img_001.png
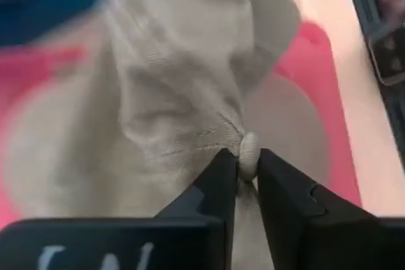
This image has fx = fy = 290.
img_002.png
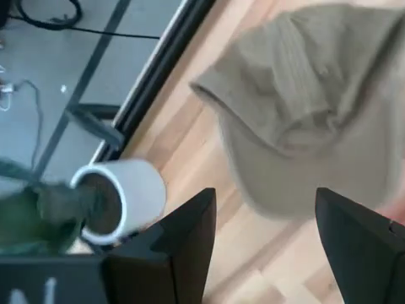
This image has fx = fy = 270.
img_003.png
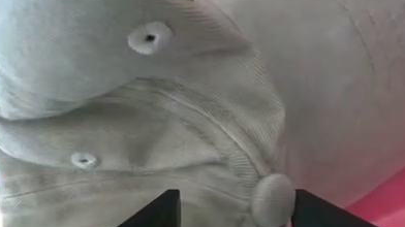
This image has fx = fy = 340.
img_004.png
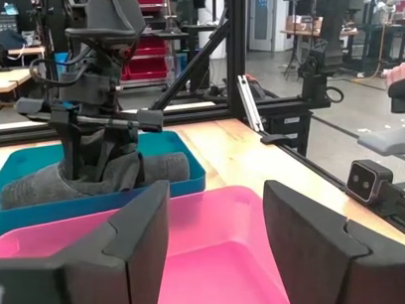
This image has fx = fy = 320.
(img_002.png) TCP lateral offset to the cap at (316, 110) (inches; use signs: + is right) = 2.5
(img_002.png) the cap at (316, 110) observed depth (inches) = 10.6
